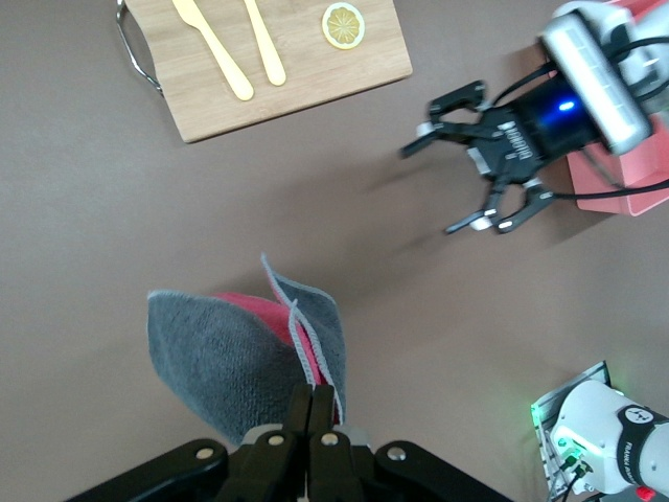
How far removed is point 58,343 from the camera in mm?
475

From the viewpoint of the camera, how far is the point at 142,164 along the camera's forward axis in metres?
0.486

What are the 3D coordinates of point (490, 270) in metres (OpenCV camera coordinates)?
(0.259, 0.025, 0.685)

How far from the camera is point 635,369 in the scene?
2.772 ft

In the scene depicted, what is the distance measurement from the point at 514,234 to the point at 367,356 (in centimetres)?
33.0

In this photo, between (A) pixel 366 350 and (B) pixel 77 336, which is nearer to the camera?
(B) pixel 77 336

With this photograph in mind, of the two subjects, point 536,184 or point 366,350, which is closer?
point 536,184

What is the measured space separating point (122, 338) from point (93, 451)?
0.147 metres

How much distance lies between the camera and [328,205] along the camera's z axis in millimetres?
573

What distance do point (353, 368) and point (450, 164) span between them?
34.9 centimetres

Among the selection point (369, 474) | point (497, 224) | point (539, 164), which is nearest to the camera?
point (369, 474)

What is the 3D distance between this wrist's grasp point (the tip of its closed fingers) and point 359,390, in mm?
482

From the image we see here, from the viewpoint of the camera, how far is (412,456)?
0.108 meters

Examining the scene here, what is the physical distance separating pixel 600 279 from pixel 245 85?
733 millimetres

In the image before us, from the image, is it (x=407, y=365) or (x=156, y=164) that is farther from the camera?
(x=407, y=365)

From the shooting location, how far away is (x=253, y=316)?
0.220 m

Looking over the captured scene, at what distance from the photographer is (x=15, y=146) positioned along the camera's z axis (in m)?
0.441

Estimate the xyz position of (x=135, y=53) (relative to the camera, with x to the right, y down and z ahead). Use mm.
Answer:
(-236, -235, 469)

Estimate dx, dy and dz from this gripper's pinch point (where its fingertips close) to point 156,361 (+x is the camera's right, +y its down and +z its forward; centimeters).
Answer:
(-8.8, -0.5, 5.5)

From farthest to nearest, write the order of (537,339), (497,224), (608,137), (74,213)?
(537,339) > (74,213) > (497,224) > (608,137)

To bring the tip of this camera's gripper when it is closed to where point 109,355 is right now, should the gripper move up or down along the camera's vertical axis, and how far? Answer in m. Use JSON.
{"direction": "down", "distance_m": 0.060}

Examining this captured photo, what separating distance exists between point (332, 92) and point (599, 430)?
2.359ft

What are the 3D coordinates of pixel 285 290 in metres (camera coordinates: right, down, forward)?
(-0.030, 0.020, 0.238)

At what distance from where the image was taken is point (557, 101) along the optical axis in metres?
0.362

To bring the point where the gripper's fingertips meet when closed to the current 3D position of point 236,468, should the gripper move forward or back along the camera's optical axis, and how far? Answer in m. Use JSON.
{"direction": "back", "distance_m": 0.057}

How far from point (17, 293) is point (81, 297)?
63mm

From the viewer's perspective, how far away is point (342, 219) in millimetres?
582
